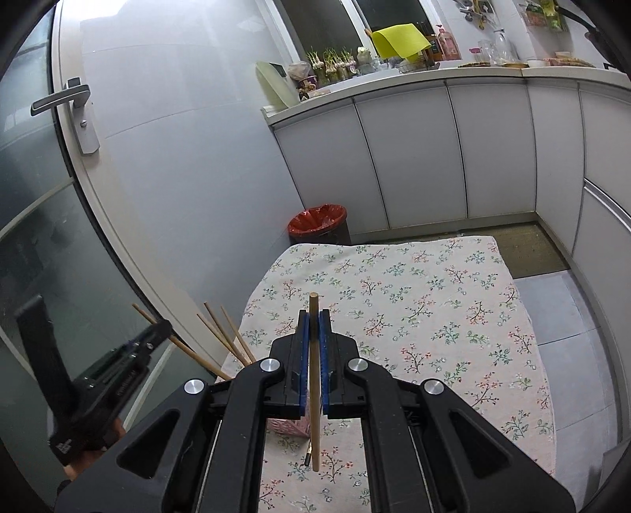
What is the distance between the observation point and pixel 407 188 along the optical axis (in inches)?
39.43

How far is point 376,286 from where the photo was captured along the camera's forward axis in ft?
1.735

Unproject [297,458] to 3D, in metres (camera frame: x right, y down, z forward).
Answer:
(-0.027, 0.302, 0.274)

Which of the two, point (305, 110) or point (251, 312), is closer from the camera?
point (251, 312)

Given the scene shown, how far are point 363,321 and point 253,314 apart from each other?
0.853 feet

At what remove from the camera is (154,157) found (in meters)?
0.491

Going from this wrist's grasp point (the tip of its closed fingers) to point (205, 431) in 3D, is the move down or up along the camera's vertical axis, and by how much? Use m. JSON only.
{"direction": "down", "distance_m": 0.018}

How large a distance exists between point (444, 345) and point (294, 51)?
6.047 feet

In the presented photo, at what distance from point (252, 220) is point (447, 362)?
2.472 feet

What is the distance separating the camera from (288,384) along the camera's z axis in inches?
2.89

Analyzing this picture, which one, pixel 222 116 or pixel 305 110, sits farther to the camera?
pixel 305 110

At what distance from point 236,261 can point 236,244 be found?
5.4 cm

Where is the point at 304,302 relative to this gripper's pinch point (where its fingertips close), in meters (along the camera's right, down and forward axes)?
(-0.028, 0.070, 0.440)

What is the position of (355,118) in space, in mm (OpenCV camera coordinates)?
(164, -578, 883)

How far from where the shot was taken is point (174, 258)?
548mm

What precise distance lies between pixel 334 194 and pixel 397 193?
11.64 inches

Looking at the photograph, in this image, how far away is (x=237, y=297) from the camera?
74.9 centimetres

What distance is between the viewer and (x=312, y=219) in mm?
1105

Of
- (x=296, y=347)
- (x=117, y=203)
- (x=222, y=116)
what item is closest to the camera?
(x=296, y=347)

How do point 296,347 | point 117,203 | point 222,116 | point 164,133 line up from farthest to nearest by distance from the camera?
1. point 222,116
2. point 164,133
3. point 117,203
4. point 296,347

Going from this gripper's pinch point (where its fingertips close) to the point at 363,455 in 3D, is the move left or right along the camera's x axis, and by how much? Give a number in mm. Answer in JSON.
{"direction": "right", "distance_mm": 66}

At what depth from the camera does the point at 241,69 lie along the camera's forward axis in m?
0.807

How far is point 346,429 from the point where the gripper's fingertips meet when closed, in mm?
282

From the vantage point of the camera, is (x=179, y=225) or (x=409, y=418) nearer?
(x=409, y=418)

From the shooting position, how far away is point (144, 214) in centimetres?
47.0

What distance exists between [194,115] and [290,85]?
893 millimetres

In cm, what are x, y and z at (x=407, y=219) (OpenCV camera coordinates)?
(43.8, -18.1, 109.2)
